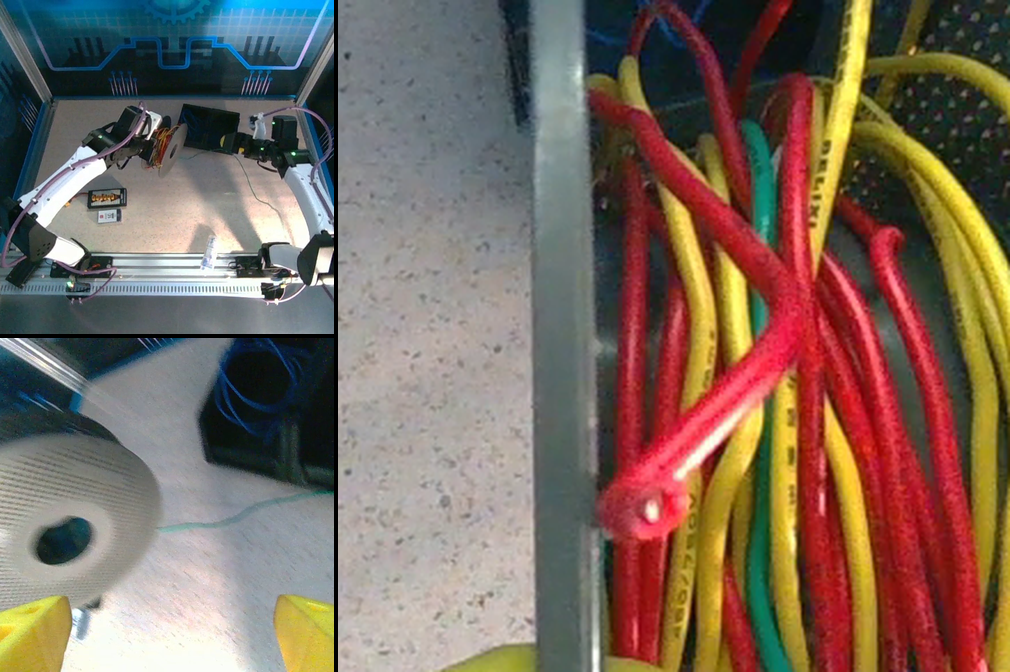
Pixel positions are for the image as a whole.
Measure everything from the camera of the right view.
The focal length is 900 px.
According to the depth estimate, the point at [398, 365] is 13.4 inches from the camera.
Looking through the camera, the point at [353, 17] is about 15.2 inches away.
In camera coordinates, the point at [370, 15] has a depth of 15.3 inches.
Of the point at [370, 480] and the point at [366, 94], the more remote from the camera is the point at [366, 94].
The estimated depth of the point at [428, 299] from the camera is 13.8 inches.
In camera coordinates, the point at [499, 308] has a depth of 13.9 inches.
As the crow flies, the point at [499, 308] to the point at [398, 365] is 1.8 inches.
